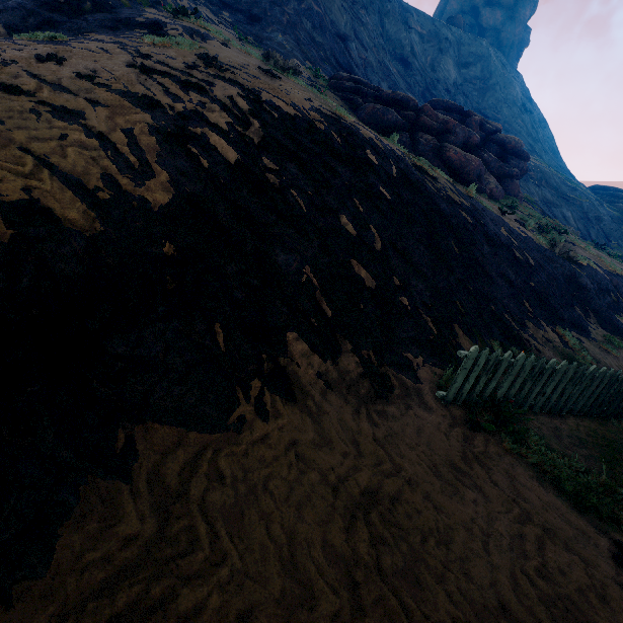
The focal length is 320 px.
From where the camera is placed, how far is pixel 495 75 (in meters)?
49.5

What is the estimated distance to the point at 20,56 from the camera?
5.03 m

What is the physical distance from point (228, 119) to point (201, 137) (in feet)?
4.05

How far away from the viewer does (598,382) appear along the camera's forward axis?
5.76 meters

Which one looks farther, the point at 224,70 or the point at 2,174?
the point at 224,70

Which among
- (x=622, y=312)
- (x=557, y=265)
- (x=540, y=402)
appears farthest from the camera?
(x=622, y=312)

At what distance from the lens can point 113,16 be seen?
11.0m

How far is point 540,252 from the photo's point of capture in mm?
13098

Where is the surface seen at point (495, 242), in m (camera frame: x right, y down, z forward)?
(6.31, -2.36, 11.09)

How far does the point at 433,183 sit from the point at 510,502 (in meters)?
10.2

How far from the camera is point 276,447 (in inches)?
123

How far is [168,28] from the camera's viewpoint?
419 inches

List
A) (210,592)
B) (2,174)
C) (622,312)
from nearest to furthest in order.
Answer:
(210,592) → (2,174) → (622,312)

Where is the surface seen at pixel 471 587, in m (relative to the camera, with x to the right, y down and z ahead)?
(1.22, 2.10, 2.49)

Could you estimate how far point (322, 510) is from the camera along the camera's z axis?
2.72m

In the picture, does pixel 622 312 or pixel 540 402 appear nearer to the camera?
pixel 540 402

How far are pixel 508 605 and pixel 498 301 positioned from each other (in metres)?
8.33

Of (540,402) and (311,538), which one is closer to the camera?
(311,538)

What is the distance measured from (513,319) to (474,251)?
227 cm

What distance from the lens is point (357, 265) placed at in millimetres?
5870

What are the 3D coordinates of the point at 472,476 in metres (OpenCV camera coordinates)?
(1.81, 1.86, 3.67)

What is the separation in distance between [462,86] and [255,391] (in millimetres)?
57557

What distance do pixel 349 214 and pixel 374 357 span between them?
329cm
